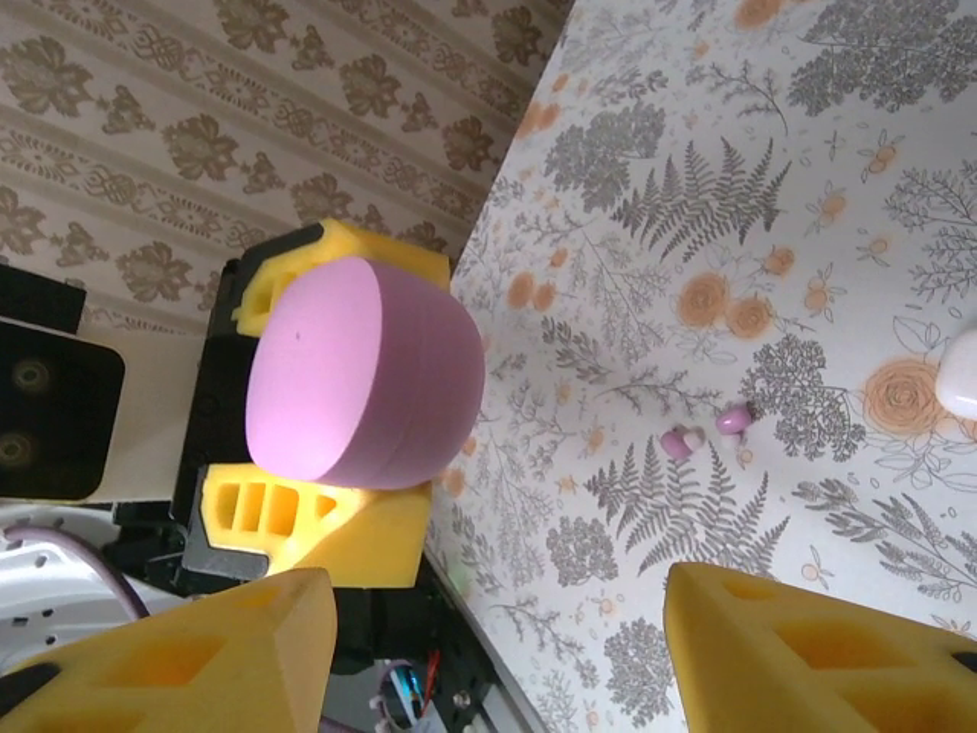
Question: To centre the pink oval pebble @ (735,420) in a zoomed-in view, which direction should the view window pan, right or left?
Answer: Right

Question: Where, left or right, would the pink oval pebble be in a left-right mirrored copy of the picture?
Answer: Left

